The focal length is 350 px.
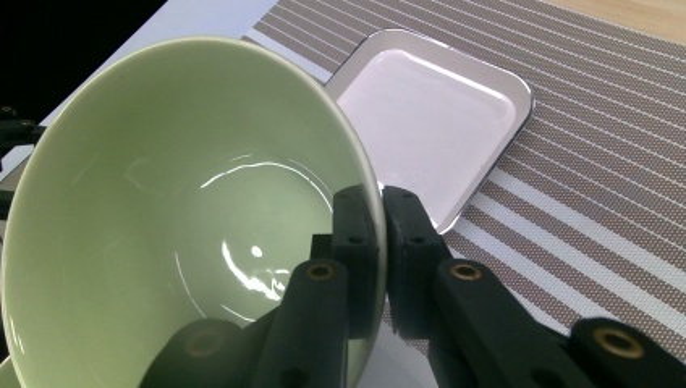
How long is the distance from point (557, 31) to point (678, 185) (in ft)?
0.479

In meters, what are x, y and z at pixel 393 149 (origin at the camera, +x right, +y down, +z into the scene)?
(0.041, -0.034, 0.279)

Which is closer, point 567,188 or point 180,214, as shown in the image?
point 180,214

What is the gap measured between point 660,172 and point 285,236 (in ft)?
0.810

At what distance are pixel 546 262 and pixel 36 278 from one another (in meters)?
0.253

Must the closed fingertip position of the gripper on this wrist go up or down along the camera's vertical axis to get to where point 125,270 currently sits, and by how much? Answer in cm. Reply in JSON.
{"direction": "down", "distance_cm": 2.3}

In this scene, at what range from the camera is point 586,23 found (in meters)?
0.280

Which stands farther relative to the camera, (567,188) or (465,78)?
(465,78)

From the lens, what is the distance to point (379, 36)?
0.317 m

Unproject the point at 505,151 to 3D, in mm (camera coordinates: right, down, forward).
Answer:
(119, -30, 256)

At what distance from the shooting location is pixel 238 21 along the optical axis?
15.05 inches

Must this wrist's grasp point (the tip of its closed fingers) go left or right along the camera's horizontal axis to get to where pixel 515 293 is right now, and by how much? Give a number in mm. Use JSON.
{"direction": "right", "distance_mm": 102}

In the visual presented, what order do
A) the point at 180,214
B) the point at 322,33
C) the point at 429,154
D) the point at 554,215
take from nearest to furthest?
the point at 180,214, the point at 554,215, the point at 429,154, the point at 322,33

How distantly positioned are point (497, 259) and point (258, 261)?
16.1 centimetres

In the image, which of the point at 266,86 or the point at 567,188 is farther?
the point at 567,188

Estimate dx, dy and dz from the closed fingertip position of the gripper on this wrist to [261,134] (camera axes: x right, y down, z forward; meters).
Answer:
(-0.038, -0.027, 0.015)

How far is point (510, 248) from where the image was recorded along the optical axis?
233mm

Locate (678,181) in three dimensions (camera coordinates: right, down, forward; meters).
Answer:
(0.215, -0.007, 0.223)

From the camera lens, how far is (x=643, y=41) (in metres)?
0.263

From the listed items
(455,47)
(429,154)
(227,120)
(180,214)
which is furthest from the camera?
(455,47)

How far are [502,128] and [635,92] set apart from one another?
94 millimetres

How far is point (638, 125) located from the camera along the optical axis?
0.794 ft

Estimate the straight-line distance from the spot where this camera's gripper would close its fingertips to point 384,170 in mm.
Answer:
165

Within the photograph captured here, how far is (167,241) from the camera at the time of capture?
0.144 metres

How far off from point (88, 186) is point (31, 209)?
1.7cm

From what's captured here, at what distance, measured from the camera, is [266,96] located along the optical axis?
0.101 metres

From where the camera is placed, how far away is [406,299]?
2.94 inches
